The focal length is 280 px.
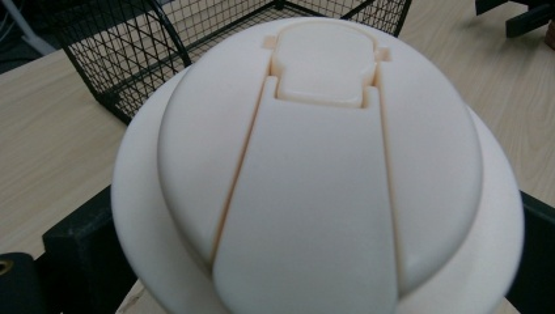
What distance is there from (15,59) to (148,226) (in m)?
1.87

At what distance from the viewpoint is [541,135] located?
11.52 inches

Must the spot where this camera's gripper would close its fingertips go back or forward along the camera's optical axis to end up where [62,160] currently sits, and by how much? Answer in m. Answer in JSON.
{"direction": "forward", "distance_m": 0.151}

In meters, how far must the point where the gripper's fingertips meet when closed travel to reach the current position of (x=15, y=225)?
0.25

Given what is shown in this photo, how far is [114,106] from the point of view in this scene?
29.6cm

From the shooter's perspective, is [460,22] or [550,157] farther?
[460,22]

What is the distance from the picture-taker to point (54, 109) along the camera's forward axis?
1.001ft

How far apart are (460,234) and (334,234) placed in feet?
0.08

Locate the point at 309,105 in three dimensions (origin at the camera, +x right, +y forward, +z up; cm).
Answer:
(0.8, 6.5, 1.2)

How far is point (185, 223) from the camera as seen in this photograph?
0.179 feet

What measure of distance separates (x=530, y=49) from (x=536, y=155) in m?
0.22

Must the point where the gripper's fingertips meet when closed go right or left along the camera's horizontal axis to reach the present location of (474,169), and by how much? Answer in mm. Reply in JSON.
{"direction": "right", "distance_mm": 31}

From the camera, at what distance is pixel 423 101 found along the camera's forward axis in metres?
0.07

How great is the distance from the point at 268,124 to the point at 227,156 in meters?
0.01

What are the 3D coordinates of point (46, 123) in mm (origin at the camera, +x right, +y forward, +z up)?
(-239, 292, 34)

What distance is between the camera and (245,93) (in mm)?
68

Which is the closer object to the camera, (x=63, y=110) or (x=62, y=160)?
(x=62, y=160)

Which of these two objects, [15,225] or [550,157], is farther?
[550,157]

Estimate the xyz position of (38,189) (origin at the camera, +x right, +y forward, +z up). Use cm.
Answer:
(-20.6, 24.3, -2.8)

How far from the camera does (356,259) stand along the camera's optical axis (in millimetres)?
49

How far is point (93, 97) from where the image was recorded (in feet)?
1.04

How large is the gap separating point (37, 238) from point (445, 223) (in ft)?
0.90

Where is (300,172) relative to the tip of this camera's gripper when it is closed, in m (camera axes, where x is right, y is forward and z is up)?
(-0.006, -0.056, 0.004)

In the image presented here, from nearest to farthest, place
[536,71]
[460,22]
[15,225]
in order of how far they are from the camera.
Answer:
[15,225], [536,71], [460,22]

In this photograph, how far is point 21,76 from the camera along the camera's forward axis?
0.34m

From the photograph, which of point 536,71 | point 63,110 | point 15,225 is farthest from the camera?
point 536,71

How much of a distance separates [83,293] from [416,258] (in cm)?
7.1
